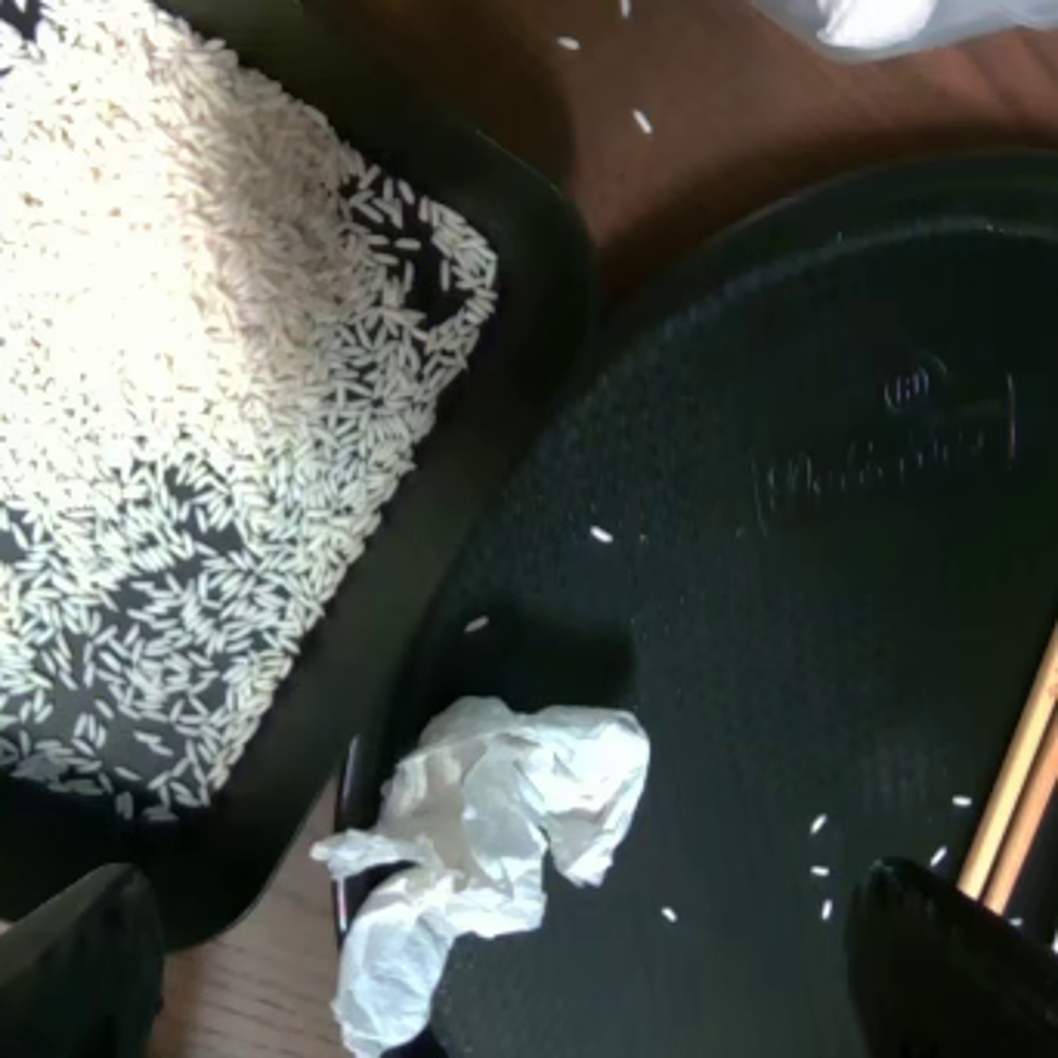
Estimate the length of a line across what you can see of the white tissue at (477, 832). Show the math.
Actual span: about 9.0 cm
Edges: (343, 945), (624, 711)
Span in pixels = sqrt((624 - 343)^2 + (945 - 711)^2) = 366 px
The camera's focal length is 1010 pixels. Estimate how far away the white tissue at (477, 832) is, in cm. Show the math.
Distance from the camera = focal length * actual span / span in pixels = 1010 * 9.0 / 366 = 24.8 cm
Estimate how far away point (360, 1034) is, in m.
0.250
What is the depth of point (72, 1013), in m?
0.081
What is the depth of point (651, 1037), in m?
0.316
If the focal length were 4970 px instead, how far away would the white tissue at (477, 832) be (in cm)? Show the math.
Distance from the camera = focal length * actual span / span in pixels = 4970 * 9.0 / 366 = 122.2 cm
